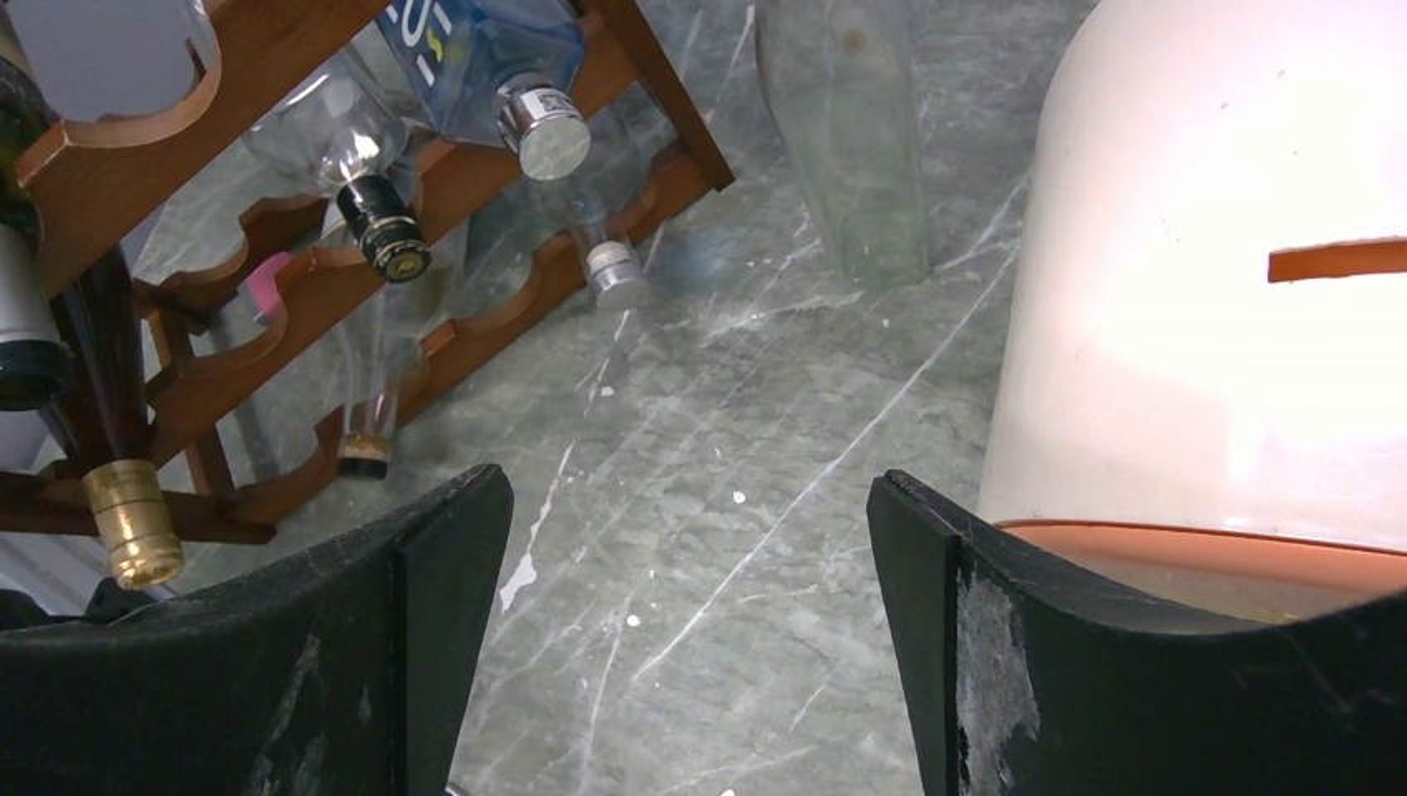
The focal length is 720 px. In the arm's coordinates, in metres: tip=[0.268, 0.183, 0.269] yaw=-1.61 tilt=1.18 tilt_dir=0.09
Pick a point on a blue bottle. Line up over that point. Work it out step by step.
Blue bottle: at (490, 53)
Going straight down, the gripper lands at: (859, 561)
Gap right in the image ≈ -0.113 m
Gap up in the image ≈ 0.195 m
Image right, in the arm's axes = (cos(yaw), sin(yaw)) = (cos(-1.61), sin(-1.61)) = (-0.039, -0.999)
Image up, in the arm's axes = (-sin(yaw), cos(yaw)) = (0.999, -0.039)
Move = gap right · image right + gap up · image up = -0.113 · (-0.039, -0.999) + 0.195 · (0.999, -0.039) = (0.199, 0.105) m
Target = tip + move = (0.268, 0.183) + (0.199, 0.105) = (0.467, 0.288) m
Length of the move = √(0.199² + 0.105²) = 0.225 m
Lined up already (within 0.02 m)? 0.225 ≥ 0.02, so no
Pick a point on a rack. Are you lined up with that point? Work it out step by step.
Rack: at (130, 158)
Going straight down, the gripper lands at: (859, 561)
Gap right in the image ≈ -0.235 m
Gap up in the image ≈ 0.140 m
Image right, in the arm's axes = (cos(yaw), sin(yaw)) = (cos(-1.61), sin(-1.61)) = (-0.039, -0.999)
Image up, in the arm's axes = (-sin(yaw), cos(yaw)) = (0.999, -0.039)
Move = gap right · image right + gap up · image up = -0.235 · (-0.039, -0.999) + 0.140 · (0.999, -0.039) = (0.149, 0.229) m
Target = tip + move = (0.268, 0.183) + (0.149, 0.229) = (0.417, 0.412) m
Length of the move = √(0.149² + 0.229²) = 0.273 m
Lined up (within 0.02 m)? 0.273 ≥ 0.02, so no
